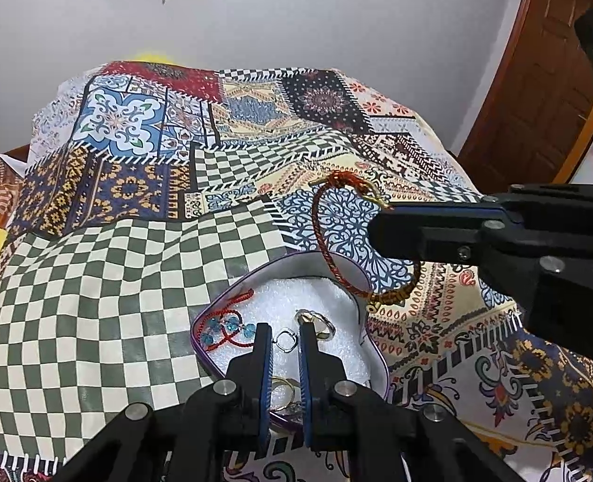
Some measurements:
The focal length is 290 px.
Question: Tell me the distance from the camera to pixel (395, 401).
(a) 21 cm (b) 14 cm
Answer: b

Question: Please tell me the depth of pixel (280, 138) as seen from the camera.
(a) 83 cm (b) 340 cm (c) 41 cm (d) 168 cm
Answer: c

Question: Identify the one closer to the camera: pixel (523, 172) or pixel (287, 258).
(a) pixel (523, 172) (b) pixel (287, 258)
Answer: b

Question: Which is nearer to us in this shot, pixel (42, 213) or pixel (213, 328)?
(a) pixel (42, 213) (b) pixel (213, 328)
Answer: b

Question: Is pixel (106, 236) more distant from the camera than 42 cm?
(a) Yes (b) No
Answer: b

Question: Measure pixel (42, 213) to pixel (213, 328), straight line.
(a) 22 cm (b) 164 cm (c) 43 cm (d) 84 cm
Answer: a

